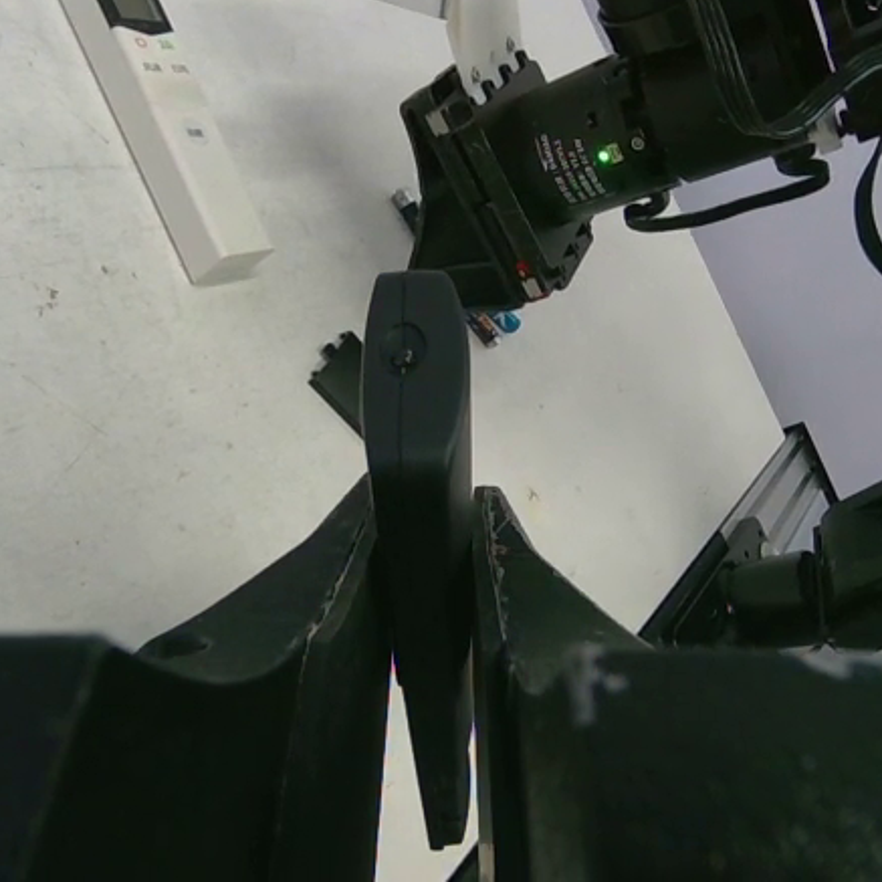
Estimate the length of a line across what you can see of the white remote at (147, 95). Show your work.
Actual size ≈ 3.5 cm
Edges: (113, 112), (194, 74)
Size in pixels = √((194 − 113)² + (112 − 74)²) = 89 px
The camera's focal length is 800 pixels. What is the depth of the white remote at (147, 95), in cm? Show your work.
Distance = focal length × actual size ÷ size in pixels = 800 × 3.5 ÷ 89 = 31.5 cm
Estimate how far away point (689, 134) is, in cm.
28.1
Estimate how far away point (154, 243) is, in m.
0.314
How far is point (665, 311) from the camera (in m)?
0.661
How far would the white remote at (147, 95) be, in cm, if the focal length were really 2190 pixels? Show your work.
Distance = focal length × actual size ÷ size in pixels = 2190 × 3.5 ÷ 89 = 86.1 cm
